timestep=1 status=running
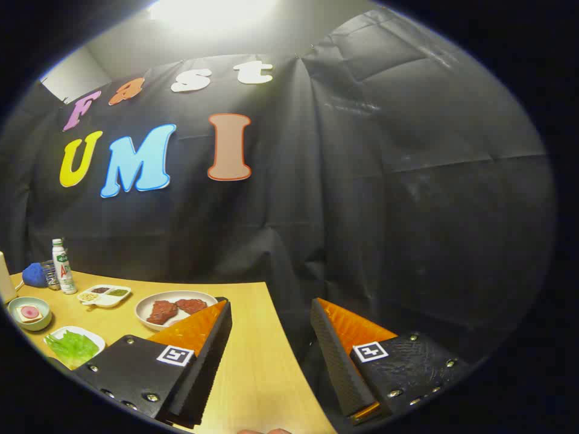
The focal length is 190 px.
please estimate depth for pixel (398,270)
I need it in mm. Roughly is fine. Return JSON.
{"value_mm": 469}
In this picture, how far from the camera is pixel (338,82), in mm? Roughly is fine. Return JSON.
{"value_mm": 613}
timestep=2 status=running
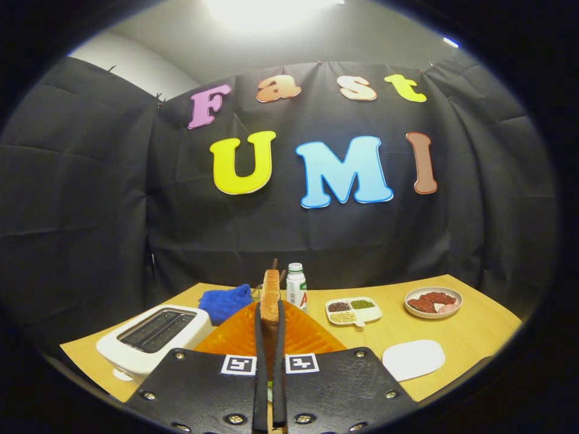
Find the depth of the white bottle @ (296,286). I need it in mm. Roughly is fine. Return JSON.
{"value_mm": 471}
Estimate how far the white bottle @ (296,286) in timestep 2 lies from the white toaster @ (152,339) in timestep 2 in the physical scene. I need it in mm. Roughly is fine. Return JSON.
{"value_mm": 371}
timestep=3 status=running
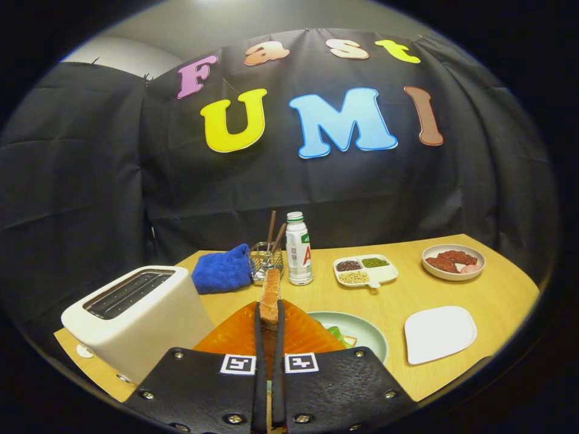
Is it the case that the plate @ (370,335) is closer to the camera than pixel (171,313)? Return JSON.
{"value": false}
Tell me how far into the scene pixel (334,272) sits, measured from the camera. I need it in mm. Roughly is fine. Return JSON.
{"value_mm": 513}
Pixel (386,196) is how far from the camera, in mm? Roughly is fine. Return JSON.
{"value_mm": 627}
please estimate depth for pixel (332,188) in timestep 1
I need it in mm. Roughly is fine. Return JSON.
{"value_mm": 620}
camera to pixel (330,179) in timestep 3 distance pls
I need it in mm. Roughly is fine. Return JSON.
{"value_mm": 653}
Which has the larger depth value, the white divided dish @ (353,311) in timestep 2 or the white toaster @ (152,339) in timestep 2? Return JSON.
{"value": "white divided dish"}
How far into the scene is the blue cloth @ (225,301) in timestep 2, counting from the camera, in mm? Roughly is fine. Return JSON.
{"value_mm": 498}
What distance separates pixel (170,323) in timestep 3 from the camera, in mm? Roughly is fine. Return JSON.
{"value_mm": 165}
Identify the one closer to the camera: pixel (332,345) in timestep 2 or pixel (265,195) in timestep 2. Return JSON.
{"value": "pixel (332,345) in timestep 2"}
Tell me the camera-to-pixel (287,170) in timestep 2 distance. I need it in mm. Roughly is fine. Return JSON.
{"value_mm": 745}
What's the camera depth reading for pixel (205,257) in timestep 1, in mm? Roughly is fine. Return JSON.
{"value_mm": 622}
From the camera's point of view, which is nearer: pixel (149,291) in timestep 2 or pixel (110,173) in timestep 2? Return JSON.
{"value": "pixel (110,173) in timestep 2"}
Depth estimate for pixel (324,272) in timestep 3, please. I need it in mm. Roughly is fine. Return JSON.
{"value_mm": 523}
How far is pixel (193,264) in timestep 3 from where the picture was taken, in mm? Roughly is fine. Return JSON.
{"value_mm": 647}
